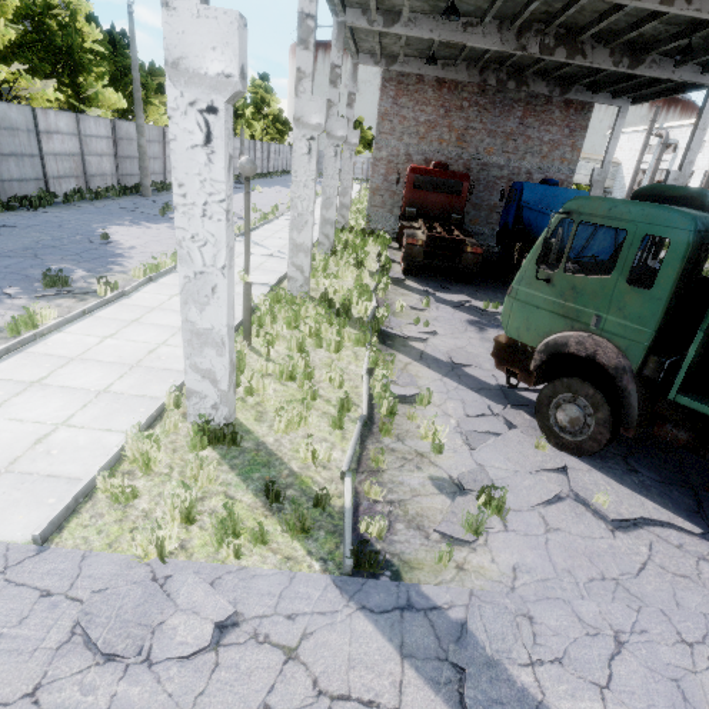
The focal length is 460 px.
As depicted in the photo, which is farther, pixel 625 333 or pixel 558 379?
pixel 558 379

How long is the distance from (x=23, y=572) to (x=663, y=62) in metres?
21.1

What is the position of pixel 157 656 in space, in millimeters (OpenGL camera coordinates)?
(-1547, -2409, -3608)

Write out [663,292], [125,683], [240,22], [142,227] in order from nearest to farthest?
[125,683], [240,22], [663,292], [142,227]

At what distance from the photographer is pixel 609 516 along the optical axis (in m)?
5.43

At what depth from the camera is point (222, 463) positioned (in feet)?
19.5

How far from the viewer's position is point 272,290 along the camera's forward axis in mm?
13291

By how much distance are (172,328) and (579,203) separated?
8.02 meters

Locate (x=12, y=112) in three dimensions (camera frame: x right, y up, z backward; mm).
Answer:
(-13679, 9669, -20314)

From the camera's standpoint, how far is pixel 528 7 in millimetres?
13396

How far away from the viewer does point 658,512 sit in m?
5.68

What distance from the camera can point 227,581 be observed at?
14.1 feet

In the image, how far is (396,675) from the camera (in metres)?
3.57

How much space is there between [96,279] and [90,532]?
830 cm

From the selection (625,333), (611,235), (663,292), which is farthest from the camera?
(611,235)

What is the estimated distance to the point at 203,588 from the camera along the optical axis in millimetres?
4155

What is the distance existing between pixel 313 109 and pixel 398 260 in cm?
896

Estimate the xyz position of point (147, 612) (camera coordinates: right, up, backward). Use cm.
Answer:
(-176, -222, -393)

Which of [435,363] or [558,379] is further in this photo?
[435,363]

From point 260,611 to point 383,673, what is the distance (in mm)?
1211

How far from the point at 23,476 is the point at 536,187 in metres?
20.1

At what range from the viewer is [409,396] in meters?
7.98
